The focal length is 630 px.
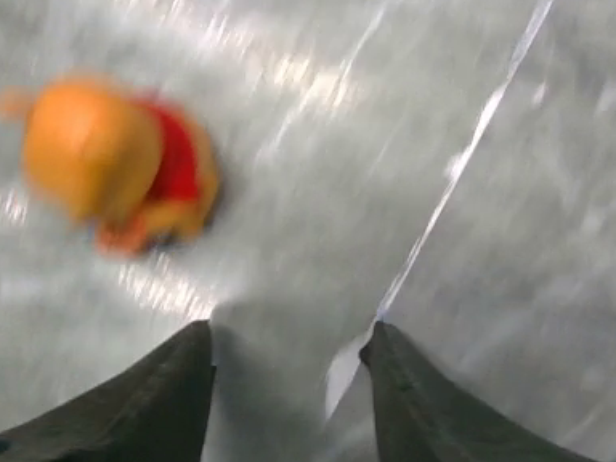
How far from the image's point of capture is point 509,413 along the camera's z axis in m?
0.148

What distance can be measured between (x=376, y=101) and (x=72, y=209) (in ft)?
0.239

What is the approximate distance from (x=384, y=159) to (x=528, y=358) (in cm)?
5.8

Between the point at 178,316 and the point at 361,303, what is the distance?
0.045m

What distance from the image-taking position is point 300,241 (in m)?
0.152

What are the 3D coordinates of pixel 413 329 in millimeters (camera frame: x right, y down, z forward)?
(25, 24, 150)

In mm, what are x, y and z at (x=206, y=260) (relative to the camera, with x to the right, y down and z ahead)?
(-25, 7, 154)

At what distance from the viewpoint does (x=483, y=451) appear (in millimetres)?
73

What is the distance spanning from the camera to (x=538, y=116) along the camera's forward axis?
0.476 feet

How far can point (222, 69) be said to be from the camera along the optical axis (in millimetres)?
152

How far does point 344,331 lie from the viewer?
0.151 metres

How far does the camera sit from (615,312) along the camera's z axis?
14.5cm

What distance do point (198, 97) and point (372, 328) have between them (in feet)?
0.228

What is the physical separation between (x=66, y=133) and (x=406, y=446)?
75 mm

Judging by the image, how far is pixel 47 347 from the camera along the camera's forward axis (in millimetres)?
159

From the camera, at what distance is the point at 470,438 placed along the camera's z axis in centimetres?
7.9

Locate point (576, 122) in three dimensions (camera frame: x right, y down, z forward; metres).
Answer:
(0.061, -0.025, 0.144)

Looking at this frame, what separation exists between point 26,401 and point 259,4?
4.54 inches
